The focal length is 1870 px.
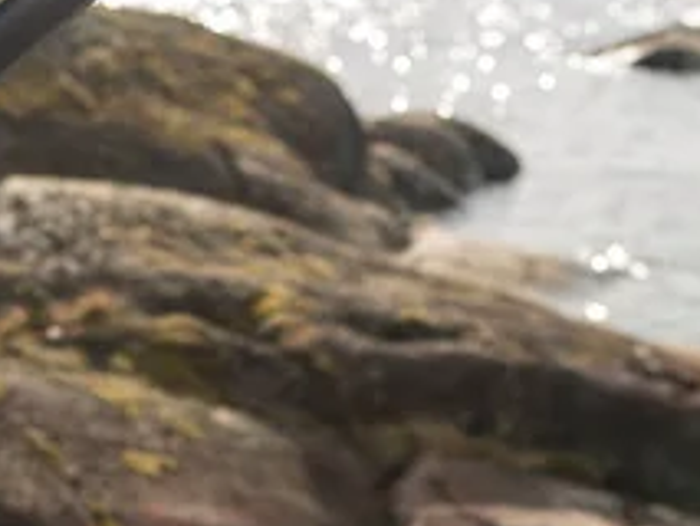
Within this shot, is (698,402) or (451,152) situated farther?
(451,152)

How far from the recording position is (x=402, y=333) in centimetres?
1006

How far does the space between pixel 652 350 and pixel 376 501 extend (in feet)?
9.38

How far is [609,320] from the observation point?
720 inches

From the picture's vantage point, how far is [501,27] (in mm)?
67622

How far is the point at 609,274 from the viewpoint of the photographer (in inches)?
822

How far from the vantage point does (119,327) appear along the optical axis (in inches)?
364

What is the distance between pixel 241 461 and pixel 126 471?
0.72 m

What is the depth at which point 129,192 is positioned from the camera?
10.7m

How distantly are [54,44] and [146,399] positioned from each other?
17.9 ft

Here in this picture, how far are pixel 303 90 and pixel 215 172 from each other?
3.32 meters

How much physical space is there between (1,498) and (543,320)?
15.1 feet

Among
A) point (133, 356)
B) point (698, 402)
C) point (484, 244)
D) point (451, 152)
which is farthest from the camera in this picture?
point (451, 152)

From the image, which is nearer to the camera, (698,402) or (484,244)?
(698,402)

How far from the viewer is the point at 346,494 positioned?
8912mm

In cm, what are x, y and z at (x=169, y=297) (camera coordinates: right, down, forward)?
(-94, 18, 964)

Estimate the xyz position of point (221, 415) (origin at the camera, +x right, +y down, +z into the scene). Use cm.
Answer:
(-61, 73, 882)

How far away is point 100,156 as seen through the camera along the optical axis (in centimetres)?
1257

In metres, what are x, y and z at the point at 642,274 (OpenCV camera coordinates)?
(3.30, 0.13, 21.29)

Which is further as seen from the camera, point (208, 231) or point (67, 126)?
point (67, 126)

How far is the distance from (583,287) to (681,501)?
29.5 ft

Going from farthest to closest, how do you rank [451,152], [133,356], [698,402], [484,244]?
[451,152] > [484,244] > [698,402] > [133,356]

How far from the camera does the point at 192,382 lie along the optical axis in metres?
9.13
